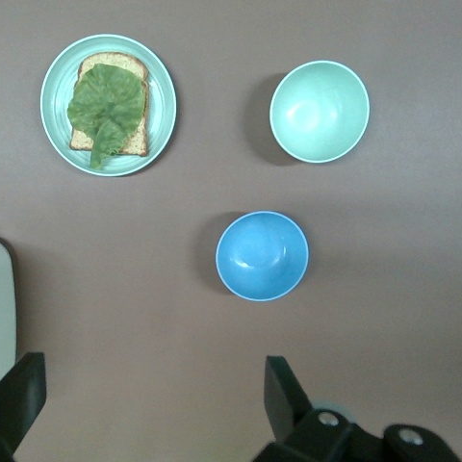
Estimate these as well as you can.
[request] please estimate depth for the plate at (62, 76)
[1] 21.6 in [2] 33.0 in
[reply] [1]
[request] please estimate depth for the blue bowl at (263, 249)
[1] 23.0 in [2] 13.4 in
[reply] [1]
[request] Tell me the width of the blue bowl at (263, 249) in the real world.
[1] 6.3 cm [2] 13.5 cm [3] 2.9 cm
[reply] [2]
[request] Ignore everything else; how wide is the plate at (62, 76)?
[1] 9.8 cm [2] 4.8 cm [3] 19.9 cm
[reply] [3]
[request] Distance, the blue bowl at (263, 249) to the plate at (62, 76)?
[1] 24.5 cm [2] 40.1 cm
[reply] [2]
